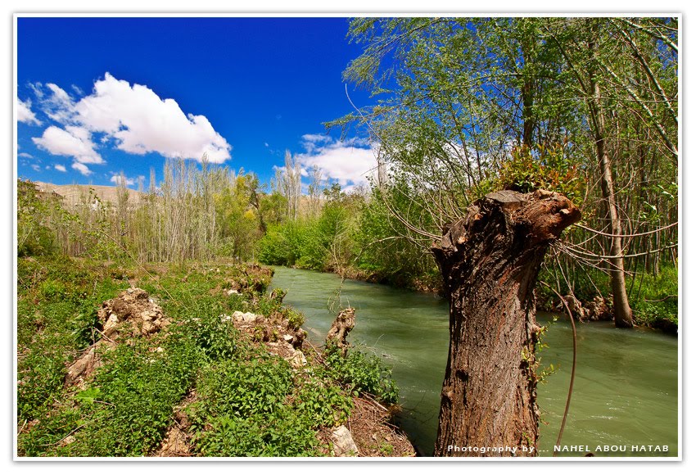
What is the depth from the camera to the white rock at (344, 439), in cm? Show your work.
Opposite edges: (338, 426), (349, 456)
Physical span across the view ≈ 26.8 cm
Span in pixels = √((349 − 338)² + (456 − 426)²) = 32 px
Focal length ≈ 360 px
Distance = focal length × physical span / span in pixels = 360 × 26.8 / 32 = 301.5 cm
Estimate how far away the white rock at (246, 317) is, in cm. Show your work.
Opposite edges: (231, 316), (256, 319)
Physical span across the view ≈ 37.2 cm
Span in pixels = √((256 − 231)² + (319 − 316)²) = 25 px
Distance = focal length × physical span / span in pixels = 360 × 37.2 / 25 = 535.7 cm
